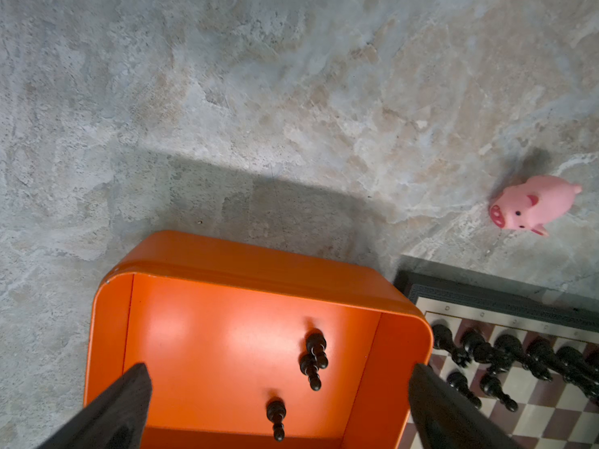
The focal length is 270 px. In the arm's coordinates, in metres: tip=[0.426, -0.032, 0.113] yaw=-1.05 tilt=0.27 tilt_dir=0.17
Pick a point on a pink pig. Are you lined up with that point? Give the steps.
Pink pig: at (530, 203)
Spot straight below the gripper: (262, 263)
Error right in the image: about 0.180 m
Error up in the image: about 0.040 m
Image right, in the arm's axes = (cos(yaw), sin(yaw)) = (cos(-1.05), sin(-1.05)) = (0.498, -0.867)
Image up, in the arm's axes = (-sin(yaw), cos(yaw)) = (0.867, 0.498)
Move = error right * image right + error up * image up = 0.180 * (0.498, -0.867) + 0.040 * (0.867, 0.498) = (0.124, -0.136) m
Target = tip + move = (0.426, -0.032) + (0.124, -0.136) = (0.550, -0.168) m
Distance to move = sqrt(0.124^2 + (-0.136)^2) = 0.184 m
Lined up (within 0.02 m)? 0.184 >= 0.02, so no
